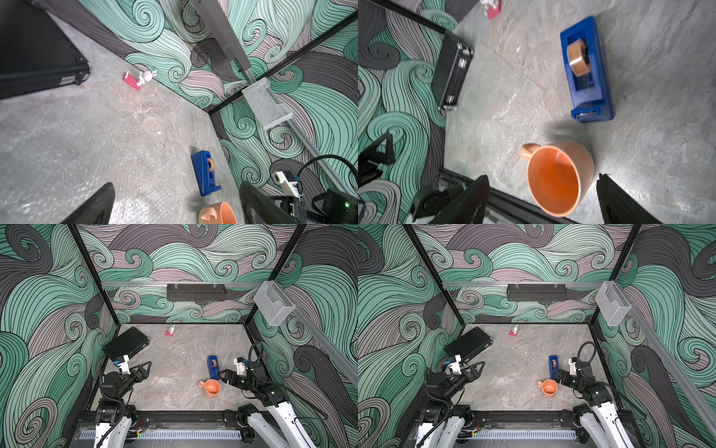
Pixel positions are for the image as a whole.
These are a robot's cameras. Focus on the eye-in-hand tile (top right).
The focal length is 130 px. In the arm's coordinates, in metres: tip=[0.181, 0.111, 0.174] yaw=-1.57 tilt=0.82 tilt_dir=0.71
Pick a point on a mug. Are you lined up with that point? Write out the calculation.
Mug: pixel (555, 180)
Where the gripper would land if lowered straight down: (581, 158)
Error right in the image ≈ -0.063 m
Error up in the image ≈ -0.053 m
Image right, in the arm's axes = (cos(yaw), sin(yaw)) = (cos(-1.57), sin(-1.57)) = (0.001, -1.000)
Image up, in the arm's axes = (-sin(yaw), cos(yaw)) = (1.000, 0.001)
Move = error right * image right + error up * image up = -0.063 * (0.001, -1.000) + (-0.053) * (1.000, 0.001) = (-0.053, 0.063) m
Goal = tip + move = (0.181, 0.111) + (-0.053, 0.063) = (0.128, 0.174) m
Length of the move = sqrt((-0.053)^2 + 0.063^2) = 0.082 m
Lined up (within 0.02 m)? 0.082 >= 0.02, so no
